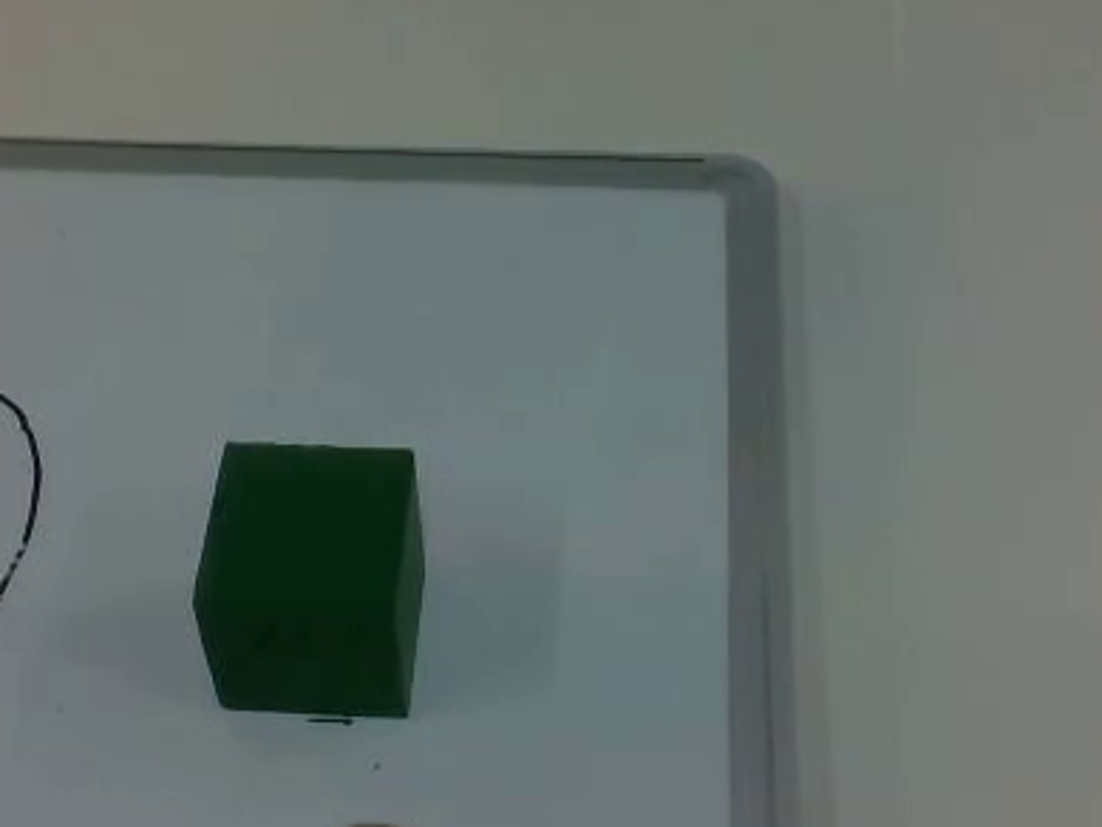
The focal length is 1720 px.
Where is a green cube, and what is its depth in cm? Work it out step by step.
Location: (310, 587)
Edge pixels: (301, 713), (317, 450)
Size in the image = √((317 − 301)² + (713 − 450)²) = 263 px
True size ≈ 6.6 cm
Depth = focal length × true size / size in the image = 1720 × 6.6 / 263 = 43.2 cm
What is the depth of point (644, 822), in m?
0.41
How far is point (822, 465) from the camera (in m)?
0.49
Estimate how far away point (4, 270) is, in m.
0.55
